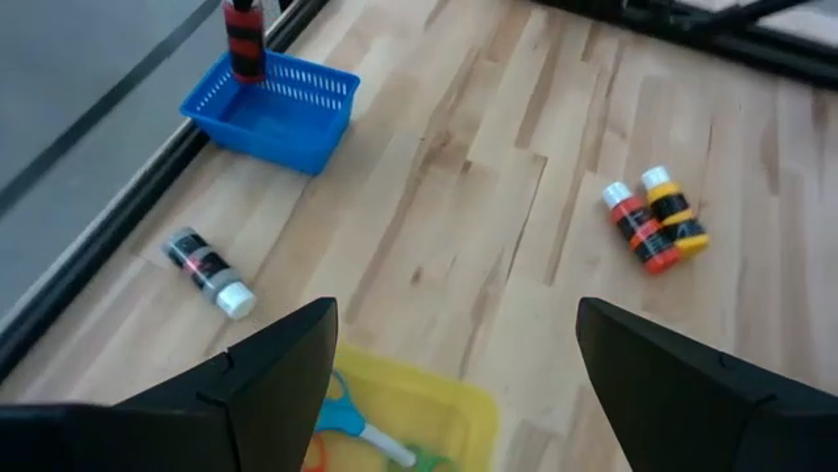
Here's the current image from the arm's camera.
Panning which way, right or left, would be a mistake if you want the red paint bottle at pixel column 652, row 248 centred in the shot?
Left
If this photo were flipped vertically, which side of the grey paint bottle at pixel column 187, row 249 would the red paint bottle at pixel column 652, row 248 appear on, right or left?
Right
Were the grey paint bottle at pixel column 187, row 249 dragged directly toward the gripper, would it drift left or right in this view?
Right
From which side should air be blown at the blue basket at pixel column 278, row 119 to move it away from the photo's middle, right or left?
Right
Which side of the frame, right or left, is free of the blue basket at pixel column 278, row 119?
Right
